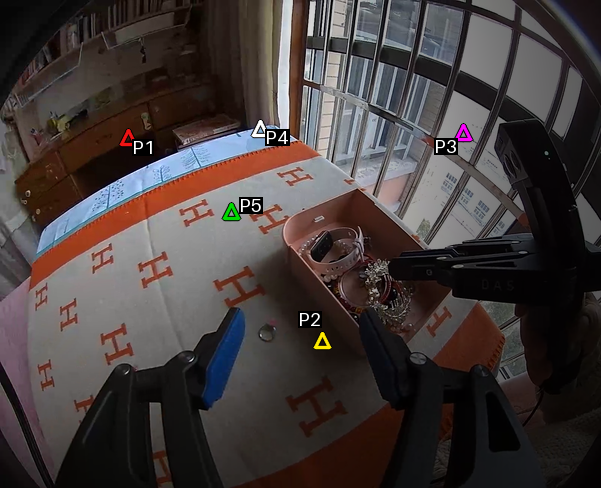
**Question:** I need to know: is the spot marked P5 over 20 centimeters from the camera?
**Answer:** Yep

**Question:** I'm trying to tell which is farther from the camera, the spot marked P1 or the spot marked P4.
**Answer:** The spot marked P1 is farther.

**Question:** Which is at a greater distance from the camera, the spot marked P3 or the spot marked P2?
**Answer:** The spot marked P3 is further away.

